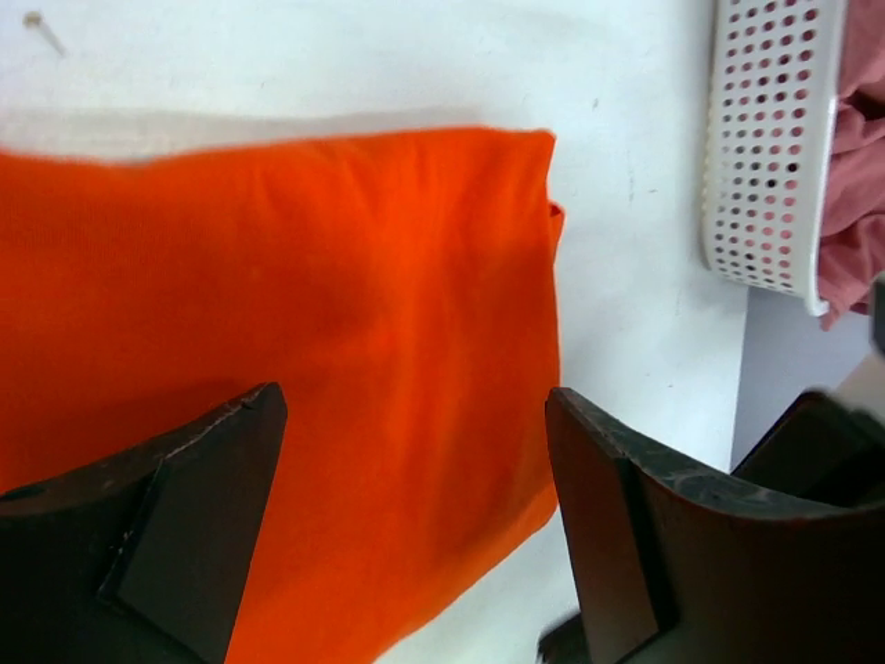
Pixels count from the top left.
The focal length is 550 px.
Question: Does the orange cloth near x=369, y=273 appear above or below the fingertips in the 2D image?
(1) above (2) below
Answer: 1

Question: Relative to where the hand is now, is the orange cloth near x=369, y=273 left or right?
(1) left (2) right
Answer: 1

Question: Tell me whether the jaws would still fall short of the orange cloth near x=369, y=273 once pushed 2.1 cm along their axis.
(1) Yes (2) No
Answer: 1

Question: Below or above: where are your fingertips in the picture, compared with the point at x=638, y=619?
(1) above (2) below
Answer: 1

